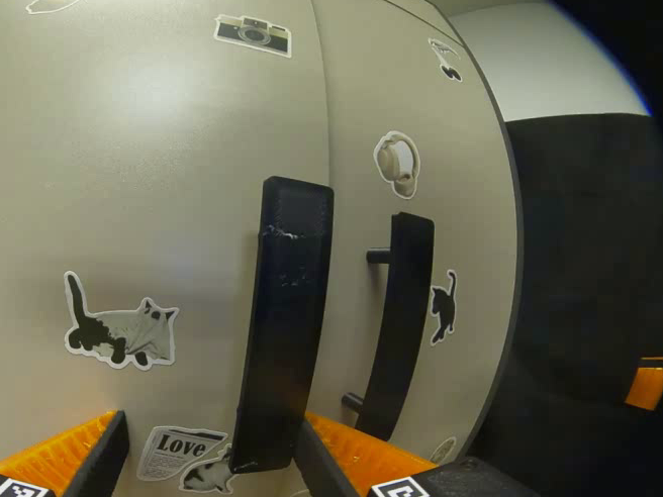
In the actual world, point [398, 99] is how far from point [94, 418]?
26.8 cm
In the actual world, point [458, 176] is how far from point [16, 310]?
27.7 cm
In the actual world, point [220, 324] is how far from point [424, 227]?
10.2 cm
